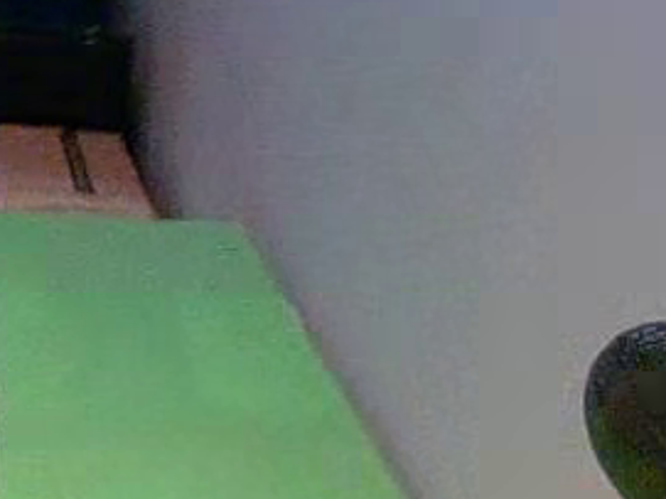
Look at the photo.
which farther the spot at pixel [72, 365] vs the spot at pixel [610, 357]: the spot at pixel [72, 365]
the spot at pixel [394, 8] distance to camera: 49 cm
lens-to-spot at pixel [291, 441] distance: 47 cm
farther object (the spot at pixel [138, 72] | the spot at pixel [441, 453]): the spot at pixel [138, 72]
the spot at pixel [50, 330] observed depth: 50 cm
